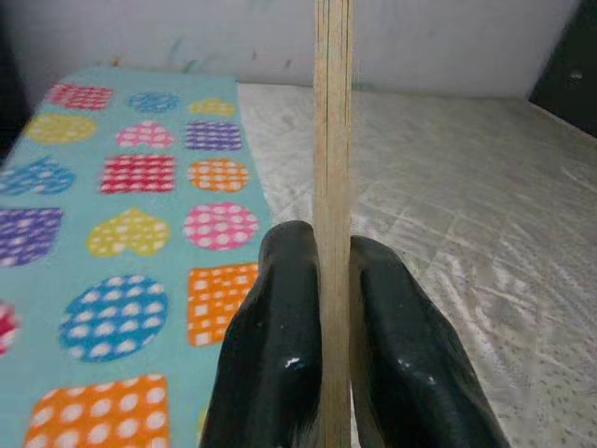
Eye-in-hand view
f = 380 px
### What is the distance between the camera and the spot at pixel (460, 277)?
25.9 in

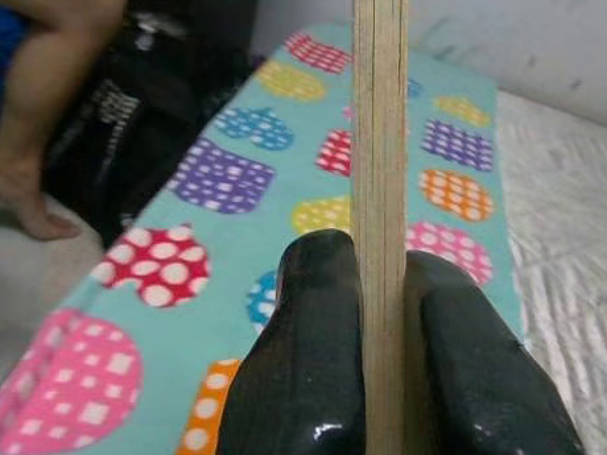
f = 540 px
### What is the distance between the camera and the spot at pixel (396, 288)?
3.6 in

